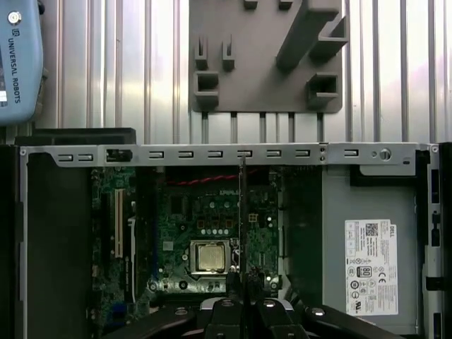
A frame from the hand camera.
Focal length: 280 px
<question>Can you measure the motherboard at (191, 212) to the fixture plate at (261, 63)? No need to be exact. Spell it out.</question>
<answer>Nine inches.</answer>
<question>Does the white label or the socket sit farther from the camera?</question>
<answer>The socket.</answer>
<question>What depth does the camera see the fixture plate at? No need to be exact. Spell it out.</question>
<answer>Fifteen inches.</answer>
